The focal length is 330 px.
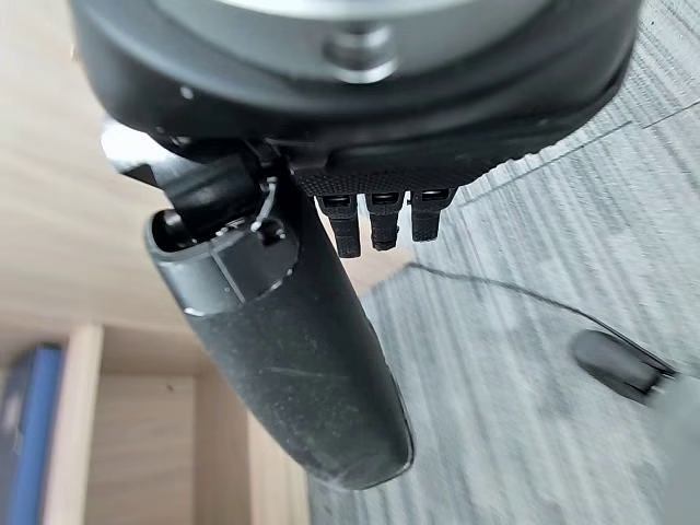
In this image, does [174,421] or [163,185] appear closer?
[163,185]

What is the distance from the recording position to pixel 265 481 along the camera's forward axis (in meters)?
0.690

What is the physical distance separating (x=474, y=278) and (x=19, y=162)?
65.0cm

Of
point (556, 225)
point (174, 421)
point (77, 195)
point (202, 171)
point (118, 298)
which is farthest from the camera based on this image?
point (174, 421)

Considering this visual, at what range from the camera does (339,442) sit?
0.083m

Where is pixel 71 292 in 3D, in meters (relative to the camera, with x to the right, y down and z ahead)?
(-0.355, 0.024, 0.439)

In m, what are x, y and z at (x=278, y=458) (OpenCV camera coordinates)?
(-0.137, 0.381, 0.691)

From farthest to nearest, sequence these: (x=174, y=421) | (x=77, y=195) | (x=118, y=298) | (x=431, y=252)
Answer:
(x=174, y=421), (x=431, y=252), (x=118, y=298), (x=77, y=195)

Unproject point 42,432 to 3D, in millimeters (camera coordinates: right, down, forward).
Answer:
(-438, 230, 486)

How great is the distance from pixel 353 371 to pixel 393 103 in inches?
2.25

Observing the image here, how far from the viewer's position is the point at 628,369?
0.469 m

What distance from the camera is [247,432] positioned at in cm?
75.3

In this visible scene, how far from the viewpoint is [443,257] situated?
0.695m

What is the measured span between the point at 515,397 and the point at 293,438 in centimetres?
58.1

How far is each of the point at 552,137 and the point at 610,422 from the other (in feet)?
1.901

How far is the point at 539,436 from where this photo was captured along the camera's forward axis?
0.518 meters

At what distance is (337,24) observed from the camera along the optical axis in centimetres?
4.5

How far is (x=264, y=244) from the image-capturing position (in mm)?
61

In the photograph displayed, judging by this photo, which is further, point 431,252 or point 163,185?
point 431,252

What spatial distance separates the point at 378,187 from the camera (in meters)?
0.079

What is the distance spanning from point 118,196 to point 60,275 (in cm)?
15.7

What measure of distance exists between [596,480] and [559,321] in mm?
226

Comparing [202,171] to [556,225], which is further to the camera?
[556,225]
